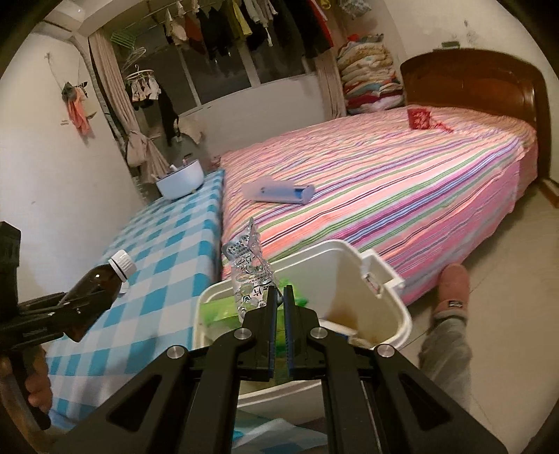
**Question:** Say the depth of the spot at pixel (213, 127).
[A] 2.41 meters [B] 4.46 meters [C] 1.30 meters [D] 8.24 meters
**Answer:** [A] 2.41 meters

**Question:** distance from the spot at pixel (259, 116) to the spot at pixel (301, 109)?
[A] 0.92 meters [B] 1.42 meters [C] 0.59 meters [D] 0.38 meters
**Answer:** [C] 0.59 meters

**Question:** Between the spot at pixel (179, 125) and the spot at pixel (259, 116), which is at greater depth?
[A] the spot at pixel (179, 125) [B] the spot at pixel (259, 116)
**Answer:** [B] the spot at pixel (259, 116)

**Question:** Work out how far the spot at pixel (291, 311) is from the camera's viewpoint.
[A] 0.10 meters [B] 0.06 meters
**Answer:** [A] 0.10 meters

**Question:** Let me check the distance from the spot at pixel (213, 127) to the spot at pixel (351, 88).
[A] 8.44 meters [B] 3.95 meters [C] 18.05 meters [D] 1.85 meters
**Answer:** [D] 1.85 meters

